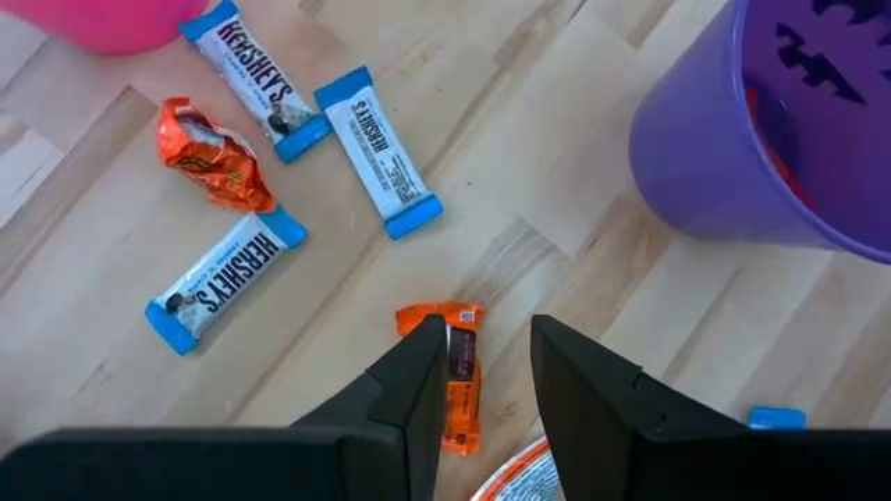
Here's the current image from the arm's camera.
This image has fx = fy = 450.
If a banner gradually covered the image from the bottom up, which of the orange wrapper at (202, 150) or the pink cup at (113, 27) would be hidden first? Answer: The orange wrapper.
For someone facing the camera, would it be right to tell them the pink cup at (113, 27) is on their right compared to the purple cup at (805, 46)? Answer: Yes.
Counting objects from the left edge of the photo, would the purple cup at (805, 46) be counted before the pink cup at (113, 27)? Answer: No.
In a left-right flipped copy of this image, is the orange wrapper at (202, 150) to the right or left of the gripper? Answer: Right.
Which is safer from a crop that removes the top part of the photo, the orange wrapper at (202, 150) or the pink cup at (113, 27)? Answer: The orange wrapper.
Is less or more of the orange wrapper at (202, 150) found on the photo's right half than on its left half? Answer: Less.
